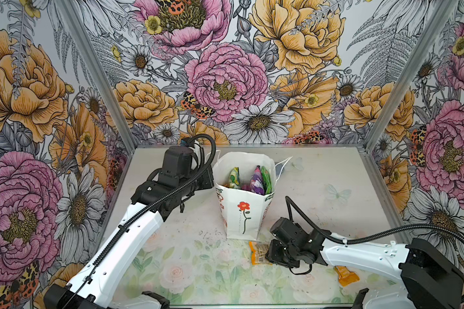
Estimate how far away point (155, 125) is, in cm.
116.6
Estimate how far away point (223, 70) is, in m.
0.969
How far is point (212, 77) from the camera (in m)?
0.990
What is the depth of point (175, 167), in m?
0.543
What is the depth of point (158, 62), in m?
0.936
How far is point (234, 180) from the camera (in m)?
0.890
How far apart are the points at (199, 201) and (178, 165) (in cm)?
50.1
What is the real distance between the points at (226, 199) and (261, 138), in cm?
55.8
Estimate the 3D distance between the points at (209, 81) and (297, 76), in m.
0.354
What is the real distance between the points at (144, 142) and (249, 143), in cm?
52.5
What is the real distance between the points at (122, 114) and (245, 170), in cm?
62.6
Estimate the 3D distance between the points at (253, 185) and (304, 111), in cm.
51.3
